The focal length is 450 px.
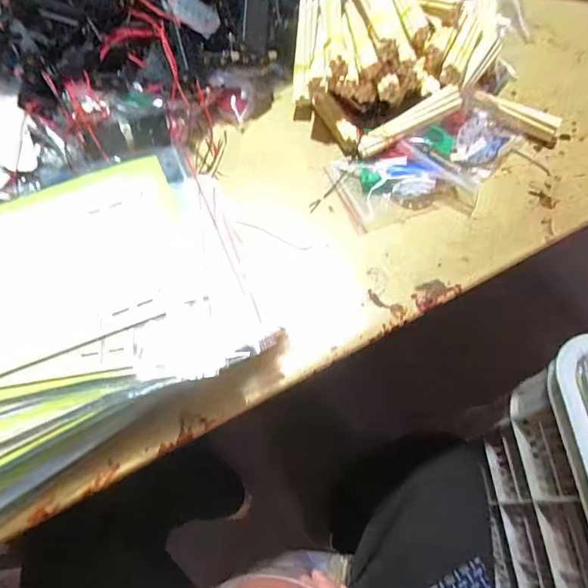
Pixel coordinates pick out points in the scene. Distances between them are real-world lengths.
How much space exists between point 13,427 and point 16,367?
0.04 meters

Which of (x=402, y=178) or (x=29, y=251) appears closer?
(x=29, y=251)

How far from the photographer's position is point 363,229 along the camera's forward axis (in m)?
0.40

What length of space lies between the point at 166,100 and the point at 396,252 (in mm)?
247

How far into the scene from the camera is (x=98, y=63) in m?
0.39

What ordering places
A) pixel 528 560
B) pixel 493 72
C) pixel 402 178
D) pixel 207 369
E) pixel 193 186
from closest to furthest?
pixel 207 369 → pixel 193 186 → pixel 402 178 → pixel 493 72 → pixel 528 560

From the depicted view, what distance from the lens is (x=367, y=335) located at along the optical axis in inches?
13.87

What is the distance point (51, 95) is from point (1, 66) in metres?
0.06

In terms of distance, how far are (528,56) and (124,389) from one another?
1.715 ft

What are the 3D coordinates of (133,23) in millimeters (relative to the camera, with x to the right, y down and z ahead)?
(-145, -245, 406)

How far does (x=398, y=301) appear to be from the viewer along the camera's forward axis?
36.3 centimetres

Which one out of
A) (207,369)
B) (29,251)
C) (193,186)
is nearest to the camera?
(207,369)

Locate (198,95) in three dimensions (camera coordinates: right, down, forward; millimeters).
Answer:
(-91, -189, 427)

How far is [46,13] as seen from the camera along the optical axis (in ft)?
1.33

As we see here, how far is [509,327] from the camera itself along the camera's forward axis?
4.422ft

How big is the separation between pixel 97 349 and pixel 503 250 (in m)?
0.33

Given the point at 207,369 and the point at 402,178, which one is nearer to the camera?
the point at 207,369

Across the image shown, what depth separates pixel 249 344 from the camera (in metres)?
0.29

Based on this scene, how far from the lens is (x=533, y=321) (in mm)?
1292

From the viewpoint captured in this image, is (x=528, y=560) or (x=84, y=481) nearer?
(x=84, y=481)

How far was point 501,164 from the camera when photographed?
0.42 m

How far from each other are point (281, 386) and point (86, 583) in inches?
32.05

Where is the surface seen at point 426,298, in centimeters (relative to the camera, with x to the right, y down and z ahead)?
(10.7, 0.4, 36.3)
